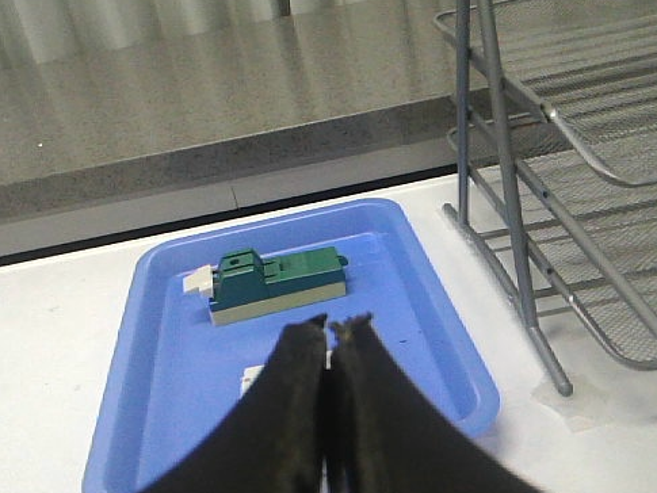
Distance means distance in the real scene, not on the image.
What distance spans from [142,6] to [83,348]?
2.612 ft

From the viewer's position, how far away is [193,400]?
0.500 metres

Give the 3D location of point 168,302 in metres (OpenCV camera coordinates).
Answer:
(-0.148, 0.052, 0.617)

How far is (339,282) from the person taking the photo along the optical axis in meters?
0.572

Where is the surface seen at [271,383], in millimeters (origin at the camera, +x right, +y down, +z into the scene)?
(-8, 20, 96)

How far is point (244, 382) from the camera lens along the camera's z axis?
45.6 centimetres

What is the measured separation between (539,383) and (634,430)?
64 mm

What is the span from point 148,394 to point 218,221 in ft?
0.942

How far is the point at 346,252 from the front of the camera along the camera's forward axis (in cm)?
64.0

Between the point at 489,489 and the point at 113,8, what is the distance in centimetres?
122.3

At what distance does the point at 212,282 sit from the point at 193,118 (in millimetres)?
295

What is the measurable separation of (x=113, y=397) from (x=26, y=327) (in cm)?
20.3

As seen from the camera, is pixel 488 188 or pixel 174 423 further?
pixel 488 188

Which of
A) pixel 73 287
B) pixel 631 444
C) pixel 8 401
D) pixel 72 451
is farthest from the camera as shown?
pixel 73 287

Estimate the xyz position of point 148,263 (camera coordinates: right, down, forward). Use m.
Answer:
(-0.171, 0.016, 0.632)

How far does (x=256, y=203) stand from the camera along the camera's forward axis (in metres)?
0.752

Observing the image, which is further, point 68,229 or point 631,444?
point 68,229

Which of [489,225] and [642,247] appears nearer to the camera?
[642,247]

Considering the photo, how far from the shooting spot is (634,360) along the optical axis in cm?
39.9

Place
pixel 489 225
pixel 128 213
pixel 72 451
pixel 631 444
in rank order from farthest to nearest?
1. pixel 128 213
2. pixel 489 225
3. pixel 72 451
4. pixel 631 444

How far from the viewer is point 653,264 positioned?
526mm

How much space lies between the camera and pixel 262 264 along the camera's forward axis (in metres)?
0.581

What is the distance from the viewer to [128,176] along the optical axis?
0.709 metres
